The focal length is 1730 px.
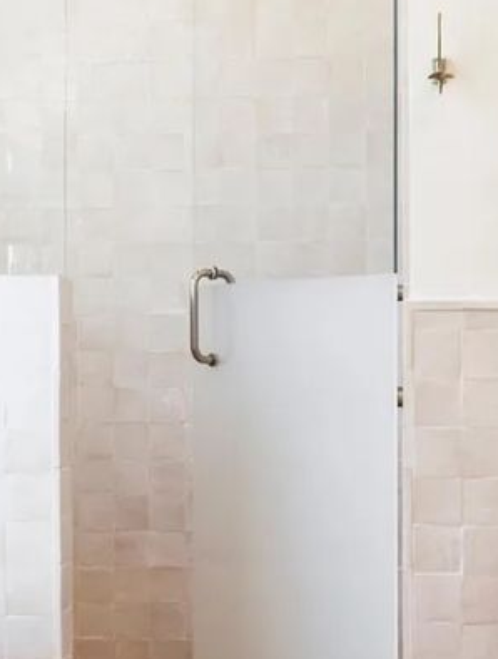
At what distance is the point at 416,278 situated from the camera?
3.60 metres

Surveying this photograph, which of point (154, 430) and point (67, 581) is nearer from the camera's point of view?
point (67, 581)

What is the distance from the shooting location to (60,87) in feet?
13.1

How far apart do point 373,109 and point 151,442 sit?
1515 millimetres

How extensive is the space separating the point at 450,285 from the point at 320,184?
0.42 meters

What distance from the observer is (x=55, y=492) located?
3.62m

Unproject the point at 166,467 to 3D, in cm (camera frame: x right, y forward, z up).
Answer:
(-23, 488, -39)

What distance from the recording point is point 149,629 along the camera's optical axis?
4.85m

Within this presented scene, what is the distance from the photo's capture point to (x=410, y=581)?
11.7ft

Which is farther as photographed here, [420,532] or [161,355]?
[161,355]

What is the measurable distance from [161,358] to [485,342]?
59.4 inches

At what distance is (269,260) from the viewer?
3.93m

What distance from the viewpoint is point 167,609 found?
4.86 m

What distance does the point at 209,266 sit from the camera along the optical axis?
4.04 m

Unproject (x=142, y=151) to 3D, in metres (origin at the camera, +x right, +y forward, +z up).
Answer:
(-0.30, 4.85, 0.49)

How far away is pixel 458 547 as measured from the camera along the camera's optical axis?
355cm

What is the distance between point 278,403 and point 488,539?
63 centimetres

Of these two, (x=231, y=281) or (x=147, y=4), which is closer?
(x=231, y=281)

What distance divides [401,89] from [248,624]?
4.13ft

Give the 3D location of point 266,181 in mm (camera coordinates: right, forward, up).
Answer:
(39, 3949, 333)

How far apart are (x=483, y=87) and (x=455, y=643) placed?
1.14m
